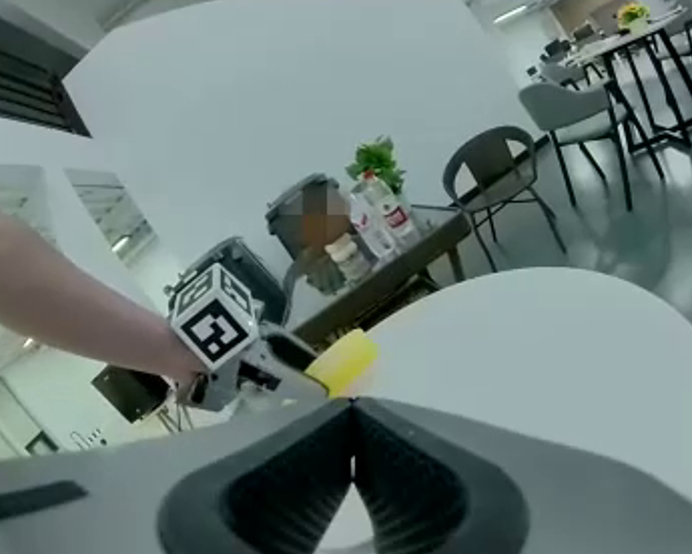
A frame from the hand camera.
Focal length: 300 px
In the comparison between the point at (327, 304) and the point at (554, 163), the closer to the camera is the point at (327, 304).
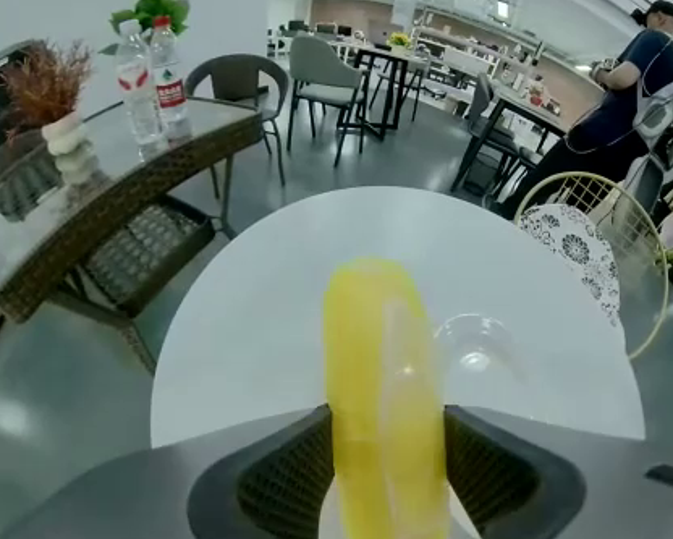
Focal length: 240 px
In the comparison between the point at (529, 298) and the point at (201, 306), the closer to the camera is the point at (201, 306).
